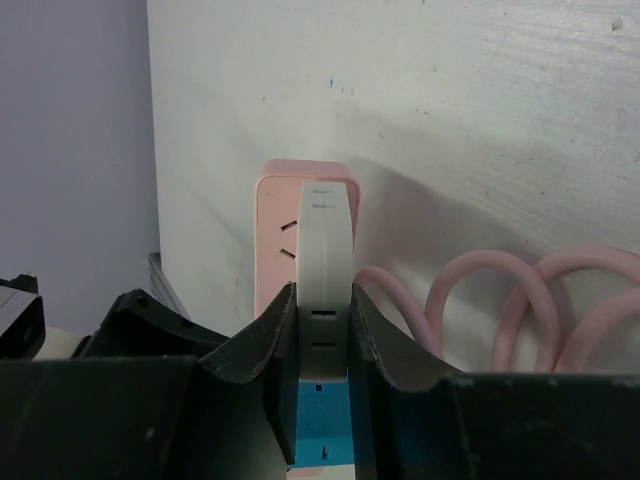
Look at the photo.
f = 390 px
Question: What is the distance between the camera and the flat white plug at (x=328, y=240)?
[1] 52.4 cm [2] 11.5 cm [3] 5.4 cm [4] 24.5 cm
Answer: [2] 11.5 cm

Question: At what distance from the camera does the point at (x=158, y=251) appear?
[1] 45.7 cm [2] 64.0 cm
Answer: [2] 64.0 cm

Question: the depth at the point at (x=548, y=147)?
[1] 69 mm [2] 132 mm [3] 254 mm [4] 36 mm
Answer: [2] 132 mm

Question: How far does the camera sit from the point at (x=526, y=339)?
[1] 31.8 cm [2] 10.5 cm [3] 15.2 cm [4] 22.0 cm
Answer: [3] 15.2 cm

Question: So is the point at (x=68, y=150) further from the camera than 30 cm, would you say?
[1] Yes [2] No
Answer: [1] Yes

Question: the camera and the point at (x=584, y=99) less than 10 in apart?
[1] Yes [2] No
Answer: [1] Yes

